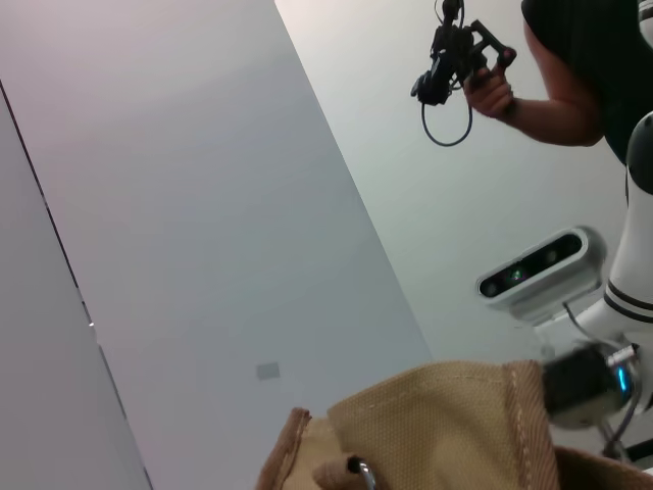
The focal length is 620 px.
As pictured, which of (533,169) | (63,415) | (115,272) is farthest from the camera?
(533,169)

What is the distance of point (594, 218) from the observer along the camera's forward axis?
63.00 inches

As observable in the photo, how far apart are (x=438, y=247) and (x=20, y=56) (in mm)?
1093

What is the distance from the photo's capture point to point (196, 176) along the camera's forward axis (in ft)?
2.658

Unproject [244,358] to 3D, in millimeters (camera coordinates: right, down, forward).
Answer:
(-96, 142, 791)

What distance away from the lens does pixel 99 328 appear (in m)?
0.811

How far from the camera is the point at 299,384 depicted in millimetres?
782

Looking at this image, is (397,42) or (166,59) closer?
(166,59)

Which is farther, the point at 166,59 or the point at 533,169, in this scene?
the point at 533,169

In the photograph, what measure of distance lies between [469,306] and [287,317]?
0.940 meters

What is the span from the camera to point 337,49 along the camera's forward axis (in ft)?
5.657

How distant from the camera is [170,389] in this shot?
79.8 centimetres

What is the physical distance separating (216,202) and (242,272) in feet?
0.316

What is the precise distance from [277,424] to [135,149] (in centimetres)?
40.0

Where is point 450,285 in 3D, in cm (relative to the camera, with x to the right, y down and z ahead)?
(34.2, 9.9, 162.5)

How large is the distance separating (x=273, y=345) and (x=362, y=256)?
159mm

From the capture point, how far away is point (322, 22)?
5.748ft

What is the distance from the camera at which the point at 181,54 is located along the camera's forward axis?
821 mm

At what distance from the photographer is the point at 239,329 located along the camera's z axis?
794 millimetres

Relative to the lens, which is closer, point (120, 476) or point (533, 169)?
point (120, 476)

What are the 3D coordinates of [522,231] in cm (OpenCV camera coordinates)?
(52.5, -4.2, 161.2)

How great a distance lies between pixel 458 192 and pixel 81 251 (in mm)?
1069

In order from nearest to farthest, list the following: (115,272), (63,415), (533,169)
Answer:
(63,415) → (115,272) → (533,169)
